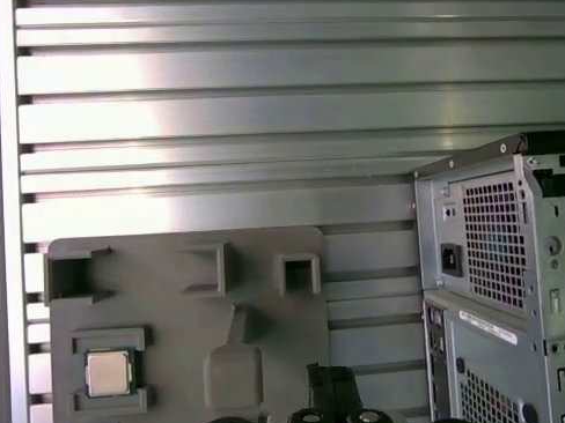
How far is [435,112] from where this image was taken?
39.1cm

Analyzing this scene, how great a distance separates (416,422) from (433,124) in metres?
0.26

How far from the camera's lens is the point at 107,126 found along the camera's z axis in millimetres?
378

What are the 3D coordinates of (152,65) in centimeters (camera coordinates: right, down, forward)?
(-10.7, -12.1, 38.1)

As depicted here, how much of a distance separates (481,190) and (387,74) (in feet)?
0.48

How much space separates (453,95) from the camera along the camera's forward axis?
0.39 metres

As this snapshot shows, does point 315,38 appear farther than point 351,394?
Yes

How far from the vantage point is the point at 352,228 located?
387 mm

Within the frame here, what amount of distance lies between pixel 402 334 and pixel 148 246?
0.22m

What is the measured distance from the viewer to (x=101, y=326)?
1.207 ft

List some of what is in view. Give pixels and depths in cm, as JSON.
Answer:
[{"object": "chip", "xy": [110, 371], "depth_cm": 35.4}]

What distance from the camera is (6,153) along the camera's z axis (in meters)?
0.37

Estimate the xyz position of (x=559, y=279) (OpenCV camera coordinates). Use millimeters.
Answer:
(135, 33, 215)

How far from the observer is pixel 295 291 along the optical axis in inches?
14.82

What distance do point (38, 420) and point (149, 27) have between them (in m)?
0.33

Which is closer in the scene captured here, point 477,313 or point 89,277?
point 477,313

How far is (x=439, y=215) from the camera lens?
36.8cm

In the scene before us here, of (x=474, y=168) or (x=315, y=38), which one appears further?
(x=315, y=38)
